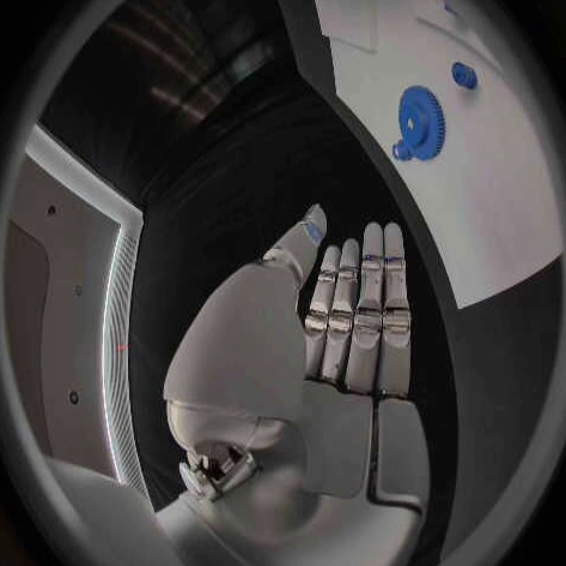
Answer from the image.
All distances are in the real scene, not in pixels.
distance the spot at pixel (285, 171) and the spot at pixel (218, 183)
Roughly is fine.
0.48m.
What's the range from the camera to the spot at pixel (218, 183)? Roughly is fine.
0.97m.
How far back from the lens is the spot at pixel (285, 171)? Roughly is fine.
0.82m.
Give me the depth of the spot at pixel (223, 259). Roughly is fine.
0.83m.
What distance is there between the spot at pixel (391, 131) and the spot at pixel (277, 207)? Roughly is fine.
0.68m.
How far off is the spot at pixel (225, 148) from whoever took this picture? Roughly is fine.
1.03m.
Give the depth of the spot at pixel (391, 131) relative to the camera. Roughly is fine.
0.15m.
